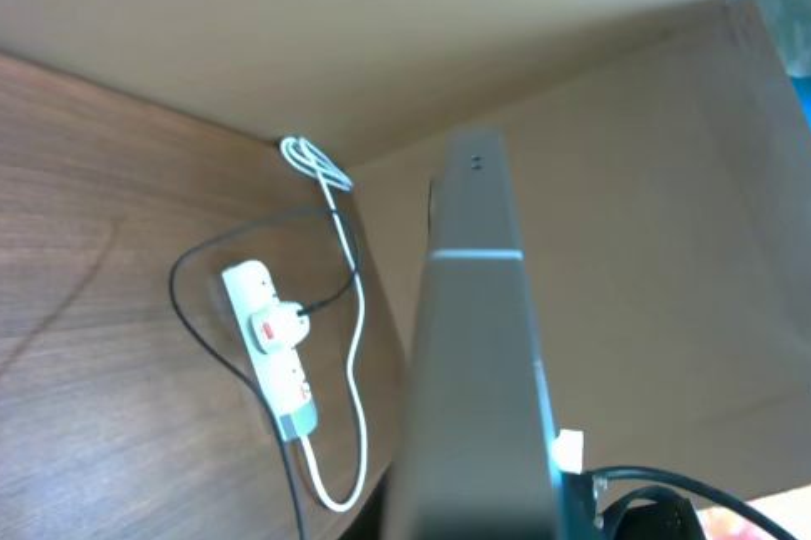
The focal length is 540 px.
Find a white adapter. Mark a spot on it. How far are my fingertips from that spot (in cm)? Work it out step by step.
Where the fingertips would meet: pixel (467, 447), depth ≈ 9.5 cm
White adapter: pixel (273, 326), depth ≈ 56.7 cm
Ahead = object depth - fingertip depth = 56.7 - 9.5 = 47.2 cm
Right of the fingertips ≈ -20.8 cm
Down from the fingertips ≈ 4.1 cm
Straight-line distance = √(ahead² + right² + down²) = √(47.2² + (-20.8)² + 4.1²) = 51.7 cm
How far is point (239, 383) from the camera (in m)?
0.561
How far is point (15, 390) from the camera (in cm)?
35.7
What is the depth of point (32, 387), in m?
0.366
